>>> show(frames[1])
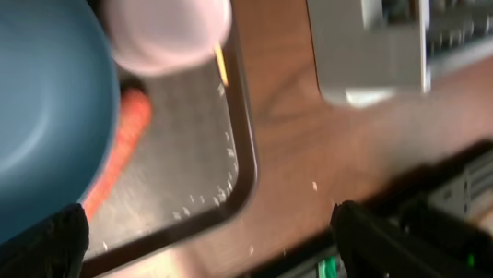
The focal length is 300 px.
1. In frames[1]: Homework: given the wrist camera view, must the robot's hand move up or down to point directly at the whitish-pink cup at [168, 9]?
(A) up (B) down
A
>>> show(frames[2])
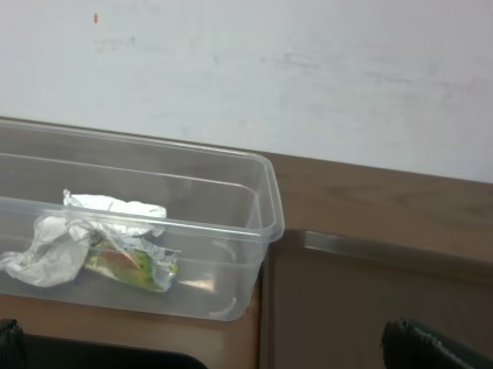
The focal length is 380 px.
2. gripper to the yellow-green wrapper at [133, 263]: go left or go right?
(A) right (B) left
B
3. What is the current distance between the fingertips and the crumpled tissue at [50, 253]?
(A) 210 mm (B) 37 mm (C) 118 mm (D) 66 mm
A
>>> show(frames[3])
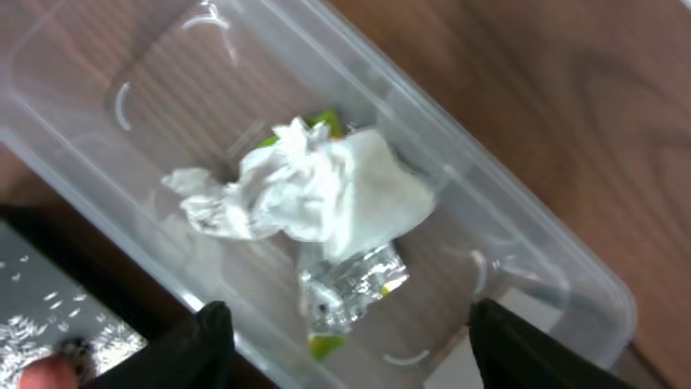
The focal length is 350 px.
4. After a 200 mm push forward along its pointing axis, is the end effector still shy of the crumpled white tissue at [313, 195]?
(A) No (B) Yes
A
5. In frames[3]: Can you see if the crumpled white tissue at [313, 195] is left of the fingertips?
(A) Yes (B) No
A
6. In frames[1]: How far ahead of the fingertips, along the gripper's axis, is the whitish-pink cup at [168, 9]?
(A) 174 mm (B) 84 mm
B
